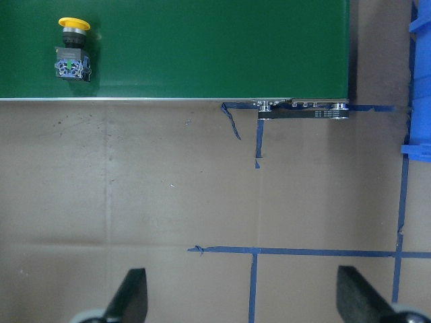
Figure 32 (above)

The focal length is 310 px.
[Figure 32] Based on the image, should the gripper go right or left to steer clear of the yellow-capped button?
Right
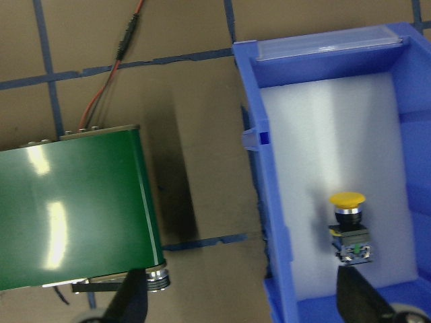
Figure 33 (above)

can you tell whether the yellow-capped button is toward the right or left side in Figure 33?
Right
